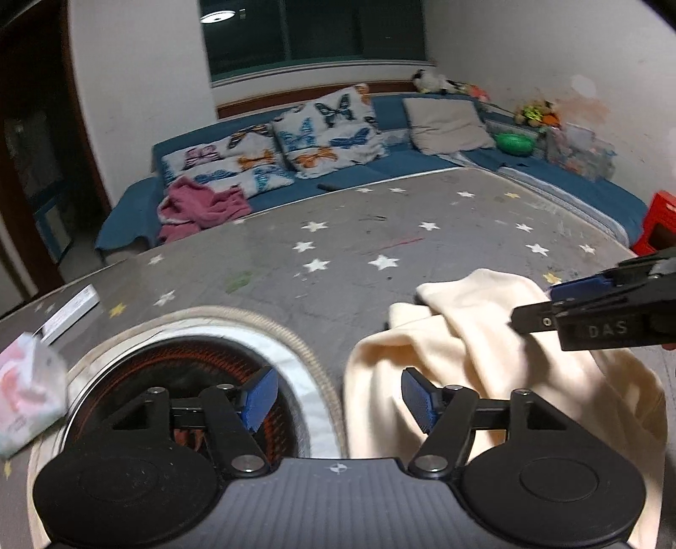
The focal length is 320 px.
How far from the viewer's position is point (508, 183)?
1.621 feet

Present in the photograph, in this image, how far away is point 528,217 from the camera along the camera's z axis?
38.8 centimetres

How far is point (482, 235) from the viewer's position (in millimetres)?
357

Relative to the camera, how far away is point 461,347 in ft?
0.64

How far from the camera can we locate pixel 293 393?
221mm

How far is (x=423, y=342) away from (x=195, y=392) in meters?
0.18

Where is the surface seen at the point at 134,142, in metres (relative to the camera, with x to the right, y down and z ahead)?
(-1.172, -0.888, 1.351)

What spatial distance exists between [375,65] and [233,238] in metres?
2.50

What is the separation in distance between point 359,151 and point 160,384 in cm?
170.2

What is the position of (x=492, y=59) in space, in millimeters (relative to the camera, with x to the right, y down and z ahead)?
(1210, -1875, 1719)

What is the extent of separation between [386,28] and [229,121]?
1.89 meters

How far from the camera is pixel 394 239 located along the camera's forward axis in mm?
363

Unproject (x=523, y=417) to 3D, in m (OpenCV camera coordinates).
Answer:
(0.052, 0.034, 0.073)

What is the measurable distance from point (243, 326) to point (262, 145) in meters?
1.51

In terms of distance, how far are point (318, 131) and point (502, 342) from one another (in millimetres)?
1675

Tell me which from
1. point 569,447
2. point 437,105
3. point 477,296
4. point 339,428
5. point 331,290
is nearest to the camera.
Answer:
point 569,447

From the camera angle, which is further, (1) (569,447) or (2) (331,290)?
(2) (331,290)

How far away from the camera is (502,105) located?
188.7cm

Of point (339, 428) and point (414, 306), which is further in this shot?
point (414, 306)

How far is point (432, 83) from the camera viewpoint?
180.2cm

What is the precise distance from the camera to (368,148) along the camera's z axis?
1668 mm

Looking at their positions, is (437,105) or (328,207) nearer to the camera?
(328,207)

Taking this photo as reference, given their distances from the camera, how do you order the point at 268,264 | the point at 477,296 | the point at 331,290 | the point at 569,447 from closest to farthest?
the point at 569,447
the point at 477,296
the point at 331,290
the point at 268,264
